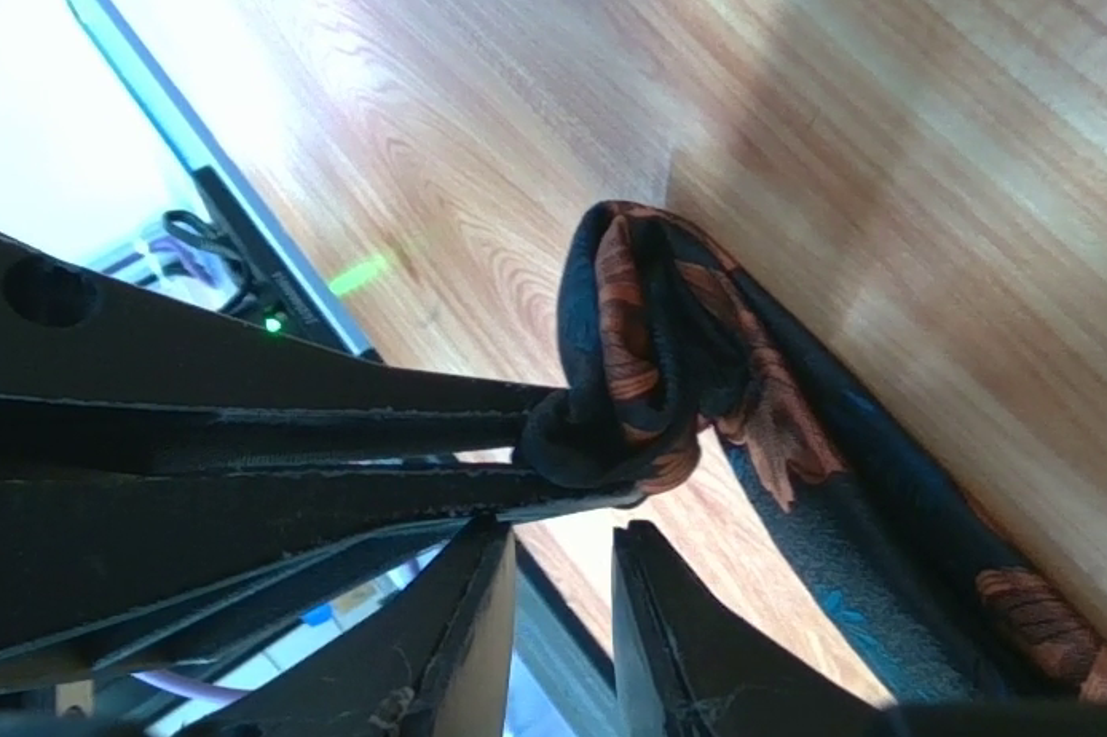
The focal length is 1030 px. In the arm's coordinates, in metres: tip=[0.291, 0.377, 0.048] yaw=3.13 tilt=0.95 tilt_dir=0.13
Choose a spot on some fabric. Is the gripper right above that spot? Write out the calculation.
Fabric: pixel (689, 354)
Going straight down, the gripper lands at: (732, 403)
Offset right in the image ≈ 0.000 m
Offset up in the image ≈ 0.023 m
Image right, in the arm's axes = (cos(yaw), sin(yaw)) = (cos(3.13), sin(3.13)) = (-1.000, 0.012)
Image up, in the arm's axes = (-sin(yaw), cos(yaw)) = (-0.012, -1.000)
Move = offset right × image right + offset up × image up = 0.000 × (-1.000, 0.012) + 0.023 × (-0.012, -1.000) = (0.000, -0.023) m
Goal = tip + move = (0.291, 0.377) + (0.000, -0.023) = (0.291, 0.354) m
Length of the move = √(0.000² + (-0.023)²) = 0.023 m
Lined up (within 0.02 m)? 0.023 ≥ 0.02, so no
